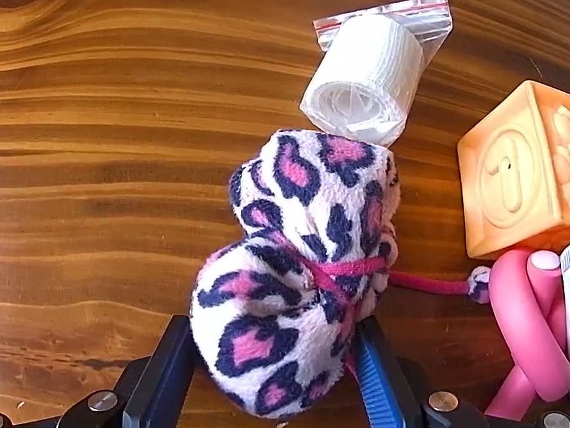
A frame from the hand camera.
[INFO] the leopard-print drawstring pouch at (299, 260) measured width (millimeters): 46
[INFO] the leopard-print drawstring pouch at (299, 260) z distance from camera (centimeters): 10
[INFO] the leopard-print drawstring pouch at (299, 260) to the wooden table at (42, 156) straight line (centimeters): 11
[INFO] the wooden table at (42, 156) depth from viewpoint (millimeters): 135
